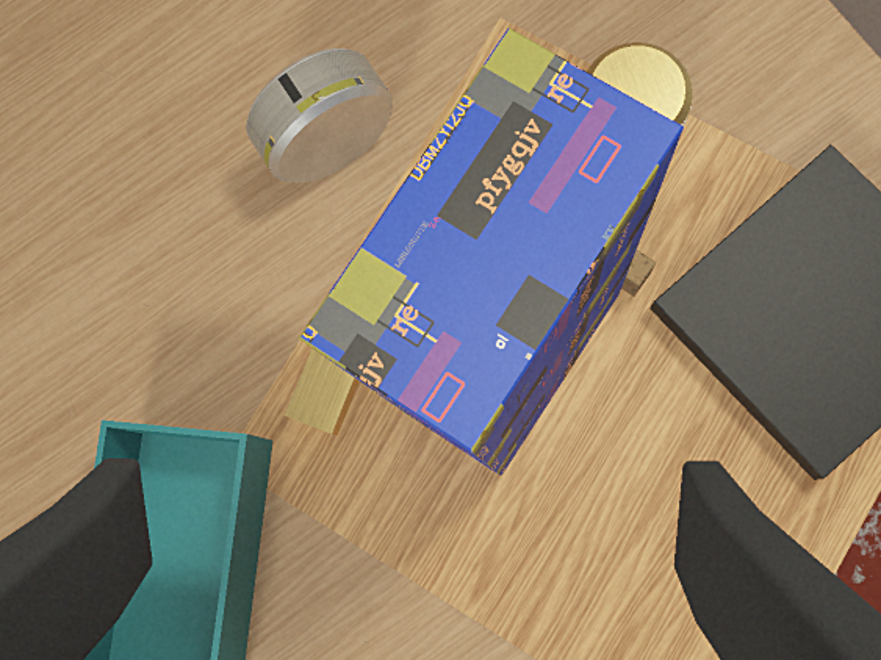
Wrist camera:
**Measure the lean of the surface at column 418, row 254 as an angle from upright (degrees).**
around 90 degrees

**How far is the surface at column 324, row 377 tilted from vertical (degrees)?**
around 90 degrees

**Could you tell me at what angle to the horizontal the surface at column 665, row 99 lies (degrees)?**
around 0 degrees

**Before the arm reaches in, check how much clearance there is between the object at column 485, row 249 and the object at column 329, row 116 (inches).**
around 4 inches

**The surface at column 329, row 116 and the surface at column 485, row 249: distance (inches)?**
around 10 inches

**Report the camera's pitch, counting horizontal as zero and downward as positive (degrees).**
around 78 degrees

